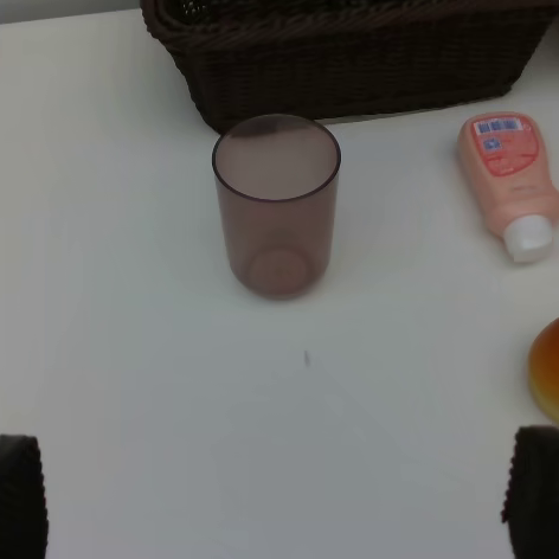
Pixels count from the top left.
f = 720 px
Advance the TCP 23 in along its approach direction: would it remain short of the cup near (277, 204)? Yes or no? no
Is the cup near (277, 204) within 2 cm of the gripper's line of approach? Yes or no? no
